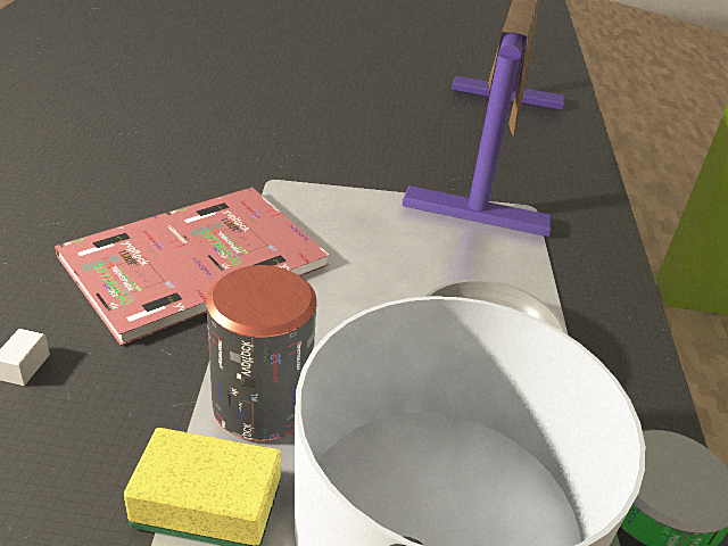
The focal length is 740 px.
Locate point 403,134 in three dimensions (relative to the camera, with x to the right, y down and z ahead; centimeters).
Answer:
(5.0, -17.8, 95.4)

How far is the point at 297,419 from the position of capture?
410mm

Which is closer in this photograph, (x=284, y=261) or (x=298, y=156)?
(x=284, y=261)

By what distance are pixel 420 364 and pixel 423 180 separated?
0.371 m

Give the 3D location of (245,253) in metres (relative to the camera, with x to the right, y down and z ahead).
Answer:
(-0.112, -0.019, 0.698)

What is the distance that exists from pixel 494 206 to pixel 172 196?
34.6 centimetres

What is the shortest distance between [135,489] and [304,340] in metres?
0.140

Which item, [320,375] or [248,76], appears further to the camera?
[248,76]

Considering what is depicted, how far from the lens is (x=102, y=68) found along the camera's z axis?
1.036 m

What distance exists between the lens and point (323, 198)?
2.661 ft

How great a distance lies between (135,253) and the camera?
0.684m

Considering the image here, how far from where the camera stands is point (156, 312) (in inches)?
24.49

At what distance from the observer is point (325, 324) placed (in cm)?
64.7

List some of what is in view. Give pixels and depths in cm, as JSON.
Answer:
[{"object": "block", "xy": [23, 356], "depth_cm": 55.8}, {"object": "can", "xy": [258, 348], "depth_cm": 48.0}, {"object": "sponge", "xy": [204, 488], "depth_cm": 46.2}, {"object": "book", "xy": [182, 259], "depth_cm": 68.2}]

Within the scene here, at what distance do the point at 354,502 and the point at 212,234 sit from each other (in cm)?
32.1

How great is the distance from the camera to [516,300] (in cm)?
66.1

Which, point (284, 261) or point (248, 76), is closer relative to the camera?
point (284, 261)

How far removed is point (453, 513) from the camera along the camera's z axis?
500mm
